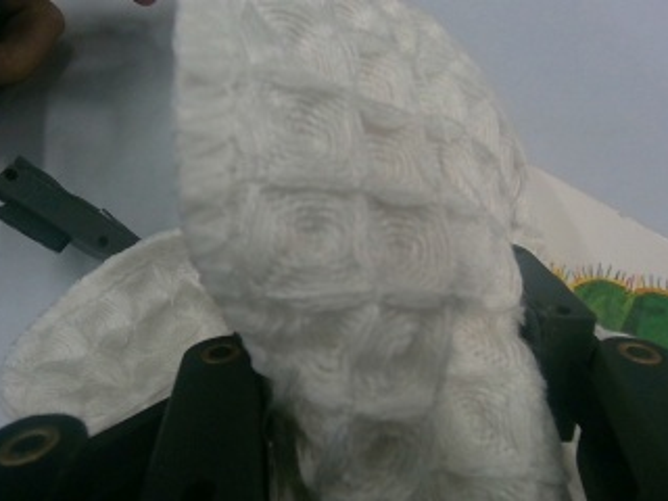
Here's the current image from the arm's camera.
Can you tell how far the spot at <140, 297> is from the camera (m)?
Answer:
Roughly 0.094m from the viewpoint.
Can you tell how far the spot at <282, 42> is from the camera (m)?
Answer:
Roughly 0.068m from the viewpoint.
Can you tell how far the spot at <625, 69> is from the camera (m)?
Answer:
Roughly 0.163m from the viewpoint.
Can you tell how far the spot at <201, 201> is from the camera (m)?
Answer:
Roughly 0.062m from the viewpoint.
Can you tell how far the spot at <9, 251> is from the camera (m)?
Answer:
Roughly 0.162m from the viewpoint.
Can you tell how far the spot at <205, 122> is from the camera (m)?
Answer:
Roughly 0.064m from the viewpoint.
